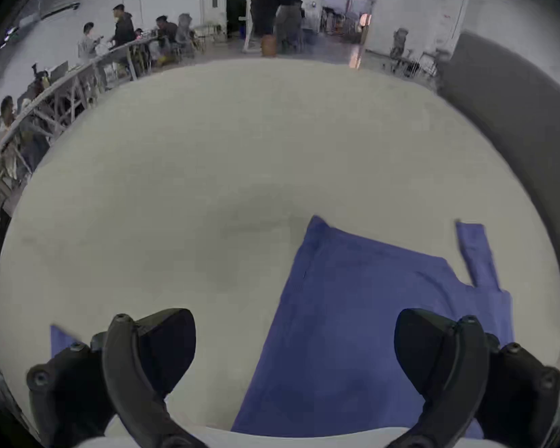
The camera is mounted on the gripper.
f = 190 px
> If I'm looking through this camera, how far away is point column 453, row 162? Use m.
0.312 meters
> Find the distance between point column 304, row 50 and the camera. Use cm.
303.3 centimeters
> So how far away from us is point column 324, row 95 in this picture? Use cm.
42.5 centimeters
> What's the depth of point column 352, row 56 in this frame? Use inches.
127.6 inches
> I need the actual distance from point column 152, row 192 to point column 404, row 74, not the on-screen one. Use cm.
537.5 centimeters
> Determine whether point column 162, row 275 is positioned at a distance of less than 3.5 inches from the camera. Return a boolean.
false
